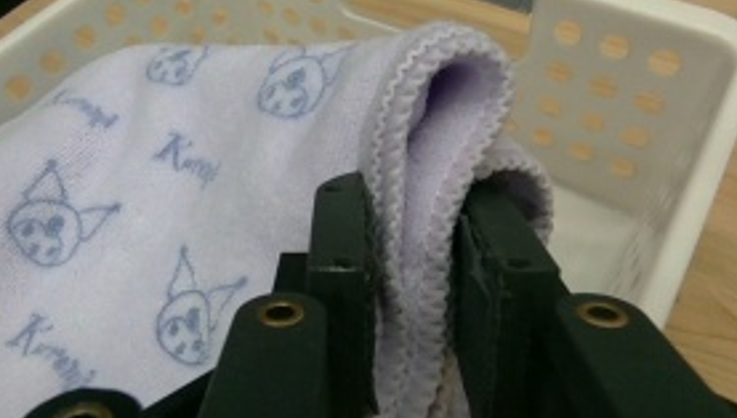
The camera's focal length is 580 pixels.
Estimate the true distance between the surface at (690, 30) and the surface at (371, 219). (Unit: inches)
5 inches
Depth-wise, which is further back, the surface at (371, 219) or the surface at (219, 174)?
The farther one is the surface at (219, 174).
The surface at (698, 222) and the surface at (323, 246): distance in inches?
3 inches or so.
